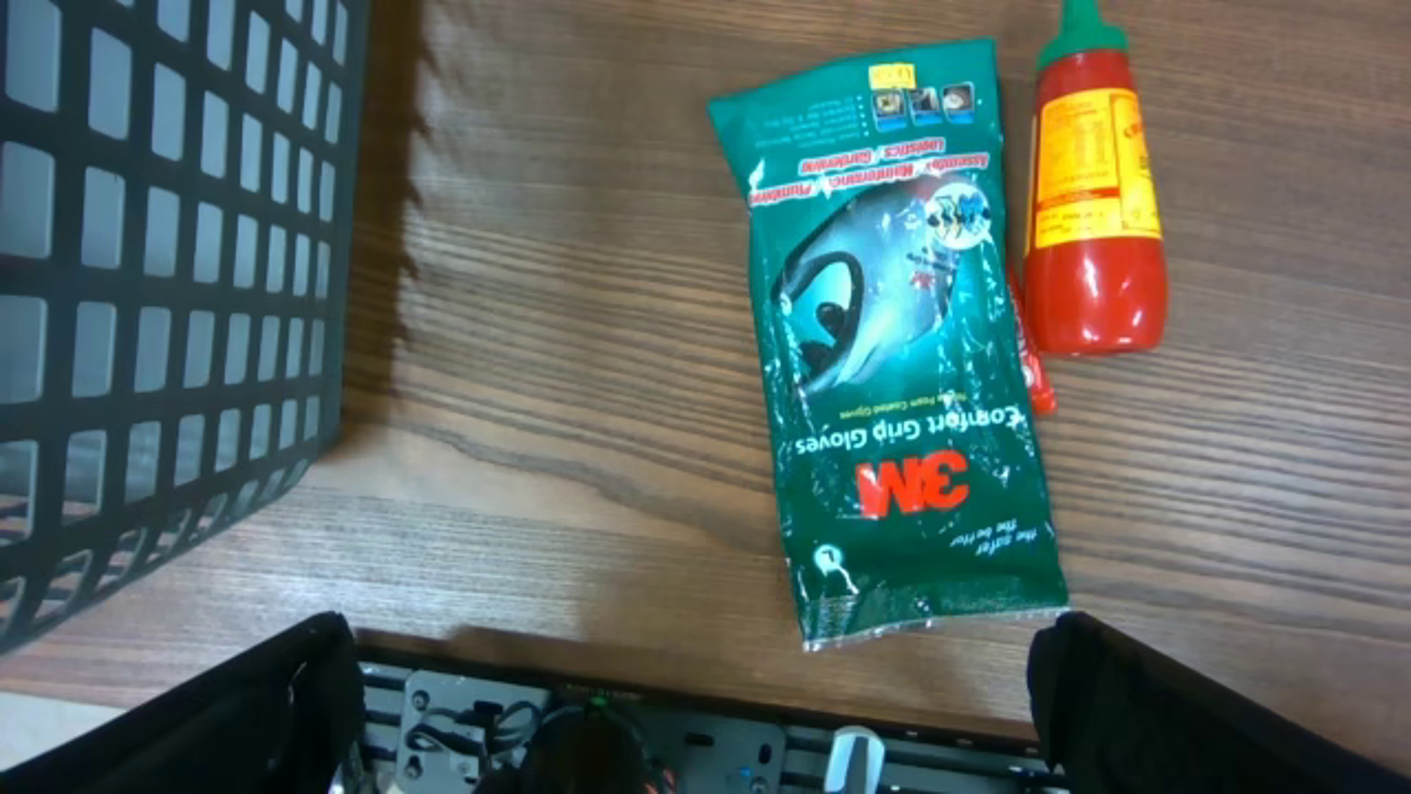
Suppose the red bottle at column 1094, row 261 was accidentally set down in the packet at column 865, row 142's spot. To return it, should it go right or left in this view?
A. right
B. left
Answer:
A
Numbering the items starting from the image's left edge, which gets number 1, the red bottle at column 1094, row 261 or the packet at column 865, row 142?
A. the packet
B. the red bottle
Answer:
A
